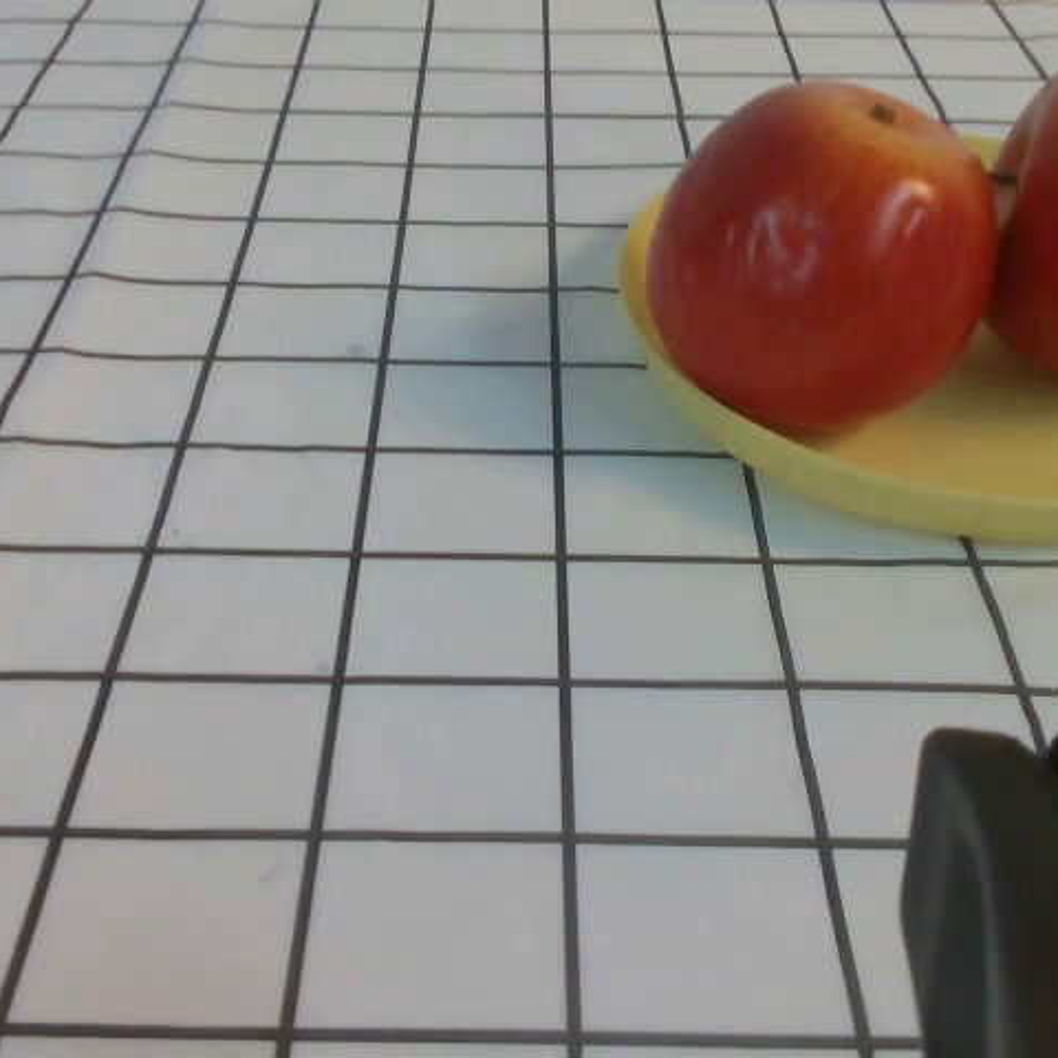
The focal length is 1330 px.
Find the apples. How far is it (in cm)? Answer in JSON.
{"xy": [821, 252], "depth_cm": 29.4}
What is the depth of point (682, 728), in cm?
27.5
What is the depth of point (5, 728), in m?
0.276
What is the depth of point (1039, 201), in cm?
32.0
